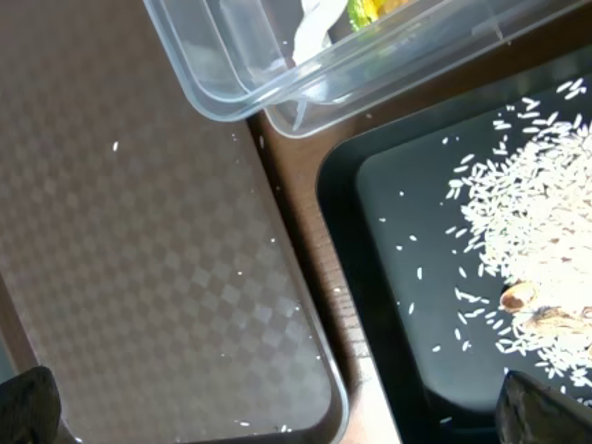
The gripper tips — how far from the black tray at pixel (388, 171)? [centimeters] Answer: The separation between the fingertips and the black tray at pixel (388, 171) measures 17 centimeters.
